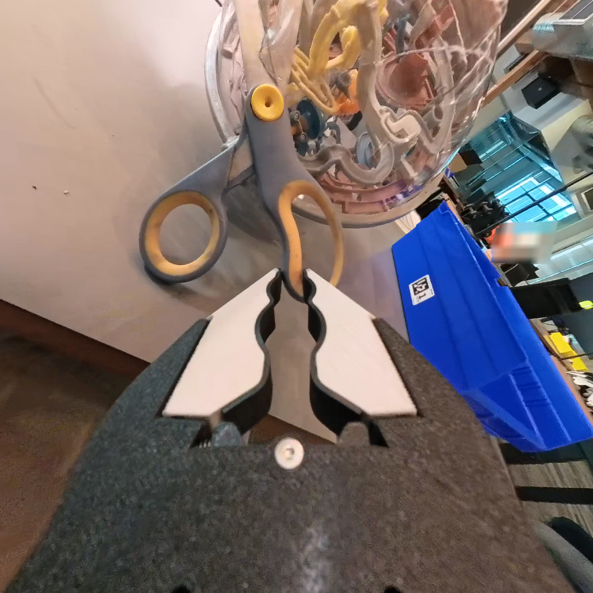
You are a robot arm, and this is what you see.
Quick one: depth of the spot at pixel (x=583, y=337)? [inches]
About 172.3 in from the camera.

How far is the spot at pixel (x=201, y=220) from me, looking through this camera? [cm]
Roughly 18.0 cm from the viewpoint.

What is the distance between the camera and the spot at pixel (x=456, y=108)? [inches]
About 6.3 in from the camera.

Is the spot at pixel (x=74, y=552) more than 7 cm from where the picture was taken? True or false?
false

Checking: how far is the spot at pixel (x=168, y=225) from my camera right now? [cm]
That's 15.9 cm.

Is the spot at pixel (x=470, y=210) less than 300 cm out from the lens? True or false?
true

